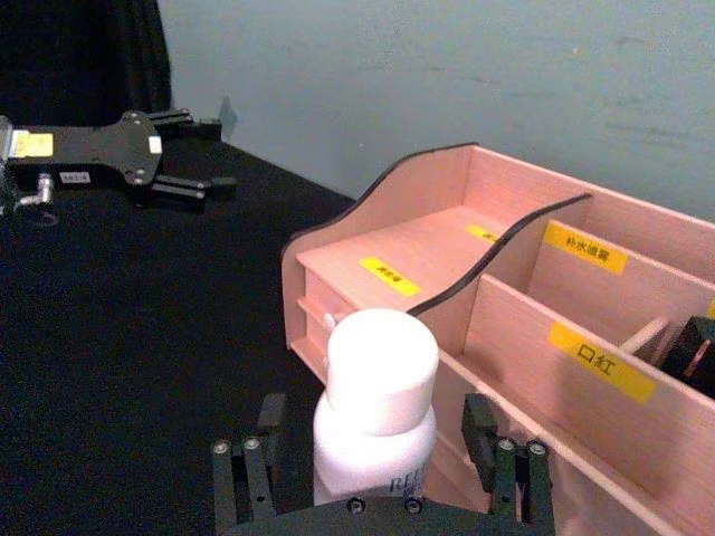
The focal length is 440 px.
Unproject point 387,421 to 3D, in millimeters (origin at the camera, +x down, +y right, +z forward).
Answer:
(46, 10, 133)

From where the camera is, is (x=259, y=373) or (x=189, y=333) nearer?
(x=259, y=373)

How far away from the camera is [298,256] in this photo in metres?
0.305

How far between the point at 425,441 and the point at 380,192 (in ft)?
0.713

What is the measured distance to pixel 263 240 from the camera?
1.637 feet

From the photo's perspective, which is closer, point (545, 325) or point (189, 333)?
point (545, 325)

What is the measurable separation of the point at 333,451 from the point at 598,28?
371mm

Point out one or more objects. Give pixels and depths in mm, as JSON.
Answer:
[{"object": "facial cleanser", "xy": [374, 414], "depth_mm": 132}]

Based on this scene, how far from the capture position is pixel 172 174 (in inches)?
26.12

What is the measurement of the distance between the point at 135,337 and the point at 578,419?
12.39 inches

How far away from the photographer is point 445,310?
9.73 inches

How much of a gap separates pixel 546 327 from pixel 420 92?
33.7cm

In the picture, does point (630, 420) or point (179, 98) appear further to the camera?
point (179, 98)

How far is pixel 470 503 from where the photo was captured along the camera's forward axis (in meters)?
0.234

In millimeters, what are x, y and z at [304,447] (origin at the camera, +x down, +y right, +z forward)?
(111, -31, 271)

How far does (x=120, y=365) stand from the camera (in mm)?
322

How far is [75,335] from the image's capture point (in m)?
0.346

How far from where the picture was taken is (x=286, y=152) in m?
0.694
